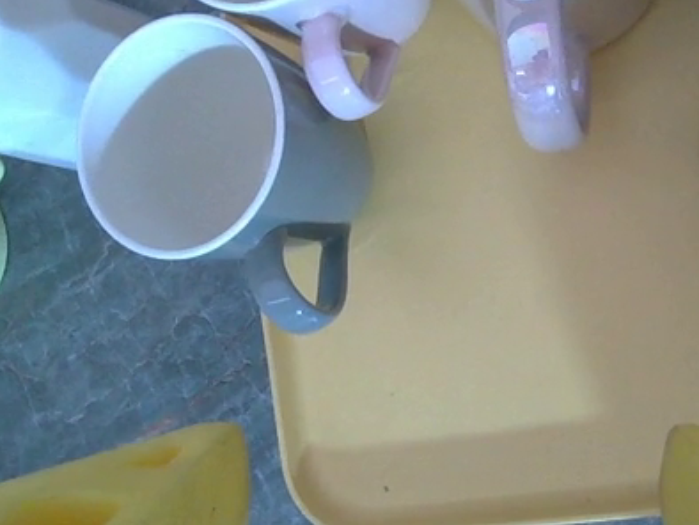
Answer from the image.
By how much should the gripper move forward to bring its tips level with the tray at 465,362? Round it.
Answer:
Approximately 6 in
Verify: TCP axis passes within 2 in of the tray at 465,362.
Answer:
No
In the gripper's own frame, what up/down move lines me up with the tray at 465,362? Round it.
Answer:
Down: 5 in
